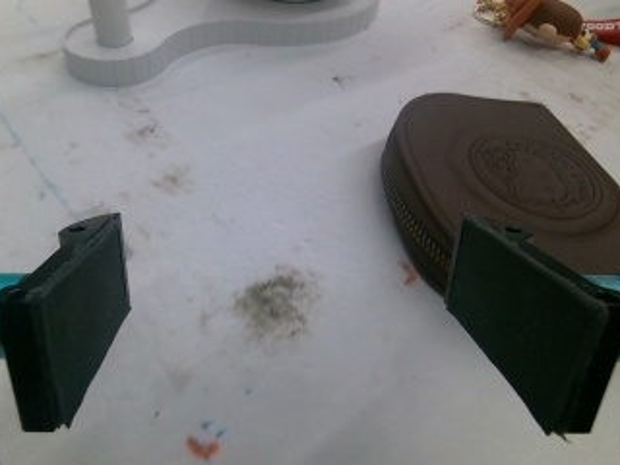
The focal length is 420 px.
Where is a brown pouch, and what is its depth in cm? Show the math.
Position in the image: (485, 159)
Edges: (389, 195), (615, 183)
Apparent size = sqrt((615 - 389)**2 + (195 - 183)**2) = 226 px
Actual size ~ 8.7 cm
Depth = focal length * actual size / apparent size = 420 * 8.7 / 226 = 16.2 cm
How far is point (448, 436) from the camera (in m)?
0.128
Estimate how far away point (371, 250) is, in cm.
17.1
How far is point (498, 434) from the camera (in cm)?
12.9
